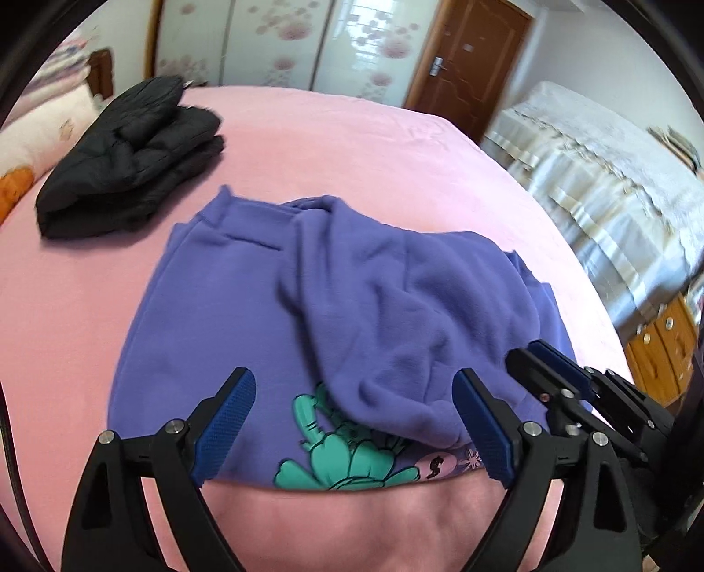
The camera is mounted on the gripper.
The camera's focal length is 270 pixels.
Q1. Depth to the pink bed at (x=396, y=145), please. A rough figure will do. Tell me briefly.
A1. Along the camera's viewing axis, the pink bed at (x=396, y=145) is 57 cm out.

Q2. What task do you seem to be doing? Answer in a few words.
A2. Folding clothes

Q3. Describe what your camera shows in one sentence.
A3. A partly folded purple garment with a green print lies on a pink-covered bed in front of my gripper, with a folded black puffy item behind it and a brown door in the background.

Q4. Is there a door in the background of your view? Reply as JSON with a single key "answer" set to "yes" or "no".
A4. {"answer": "yes"}

